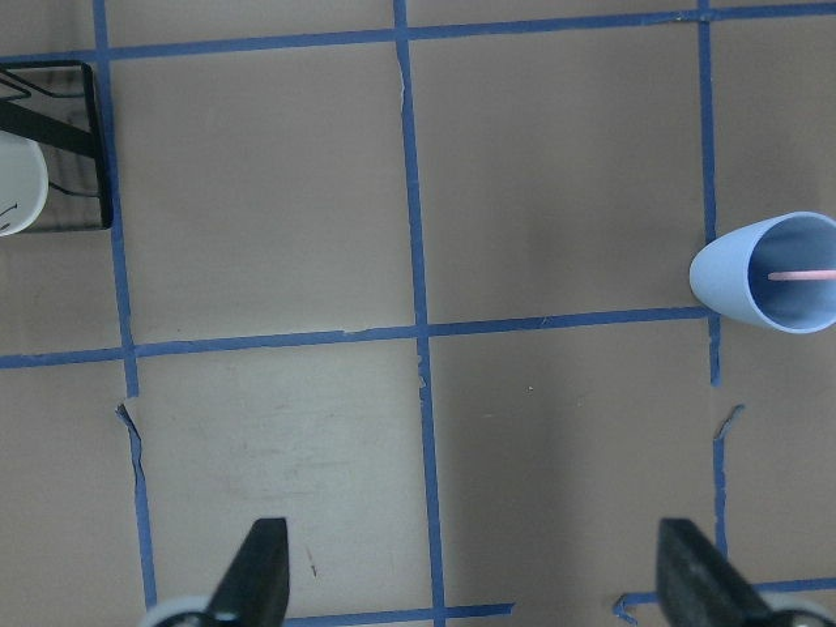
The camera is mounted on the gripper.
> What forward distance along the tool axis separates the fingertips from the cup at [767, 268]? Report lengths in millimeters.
327 mm.
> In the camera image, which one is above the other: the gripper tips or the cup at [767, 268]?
The cup at [767, 268].
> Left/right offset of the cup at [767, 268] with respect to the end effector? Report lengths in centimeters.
Right: 25.7 cm.
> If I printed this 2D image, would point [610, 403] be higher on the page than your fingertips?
Yes.
